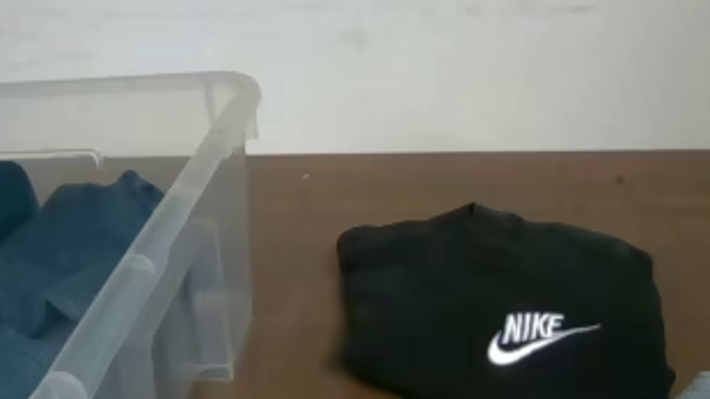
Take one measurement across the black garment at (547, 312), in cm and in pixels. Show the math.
Real size ~ 15.3 cm
Edge pixels: (347, 322), (658, 308)
Size in the image = sqrt((658 - 347)**2 + (322 - 308)**2) = 311 px
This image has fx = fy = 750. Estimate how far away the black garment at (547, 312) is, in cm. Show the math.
Depth = focal length * real size / size in the image = 750 * 15.3 / 311 = 36.9 cm
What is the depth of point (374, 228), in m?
0.470
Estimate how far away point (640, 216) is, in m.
0.500
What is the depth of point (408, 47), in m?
0.568
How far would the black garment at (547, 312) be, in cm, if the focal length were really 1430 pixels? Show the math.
Depth = focal length * real size / size in the image = 1430 * 15.3 / 311 = 70.4 cm
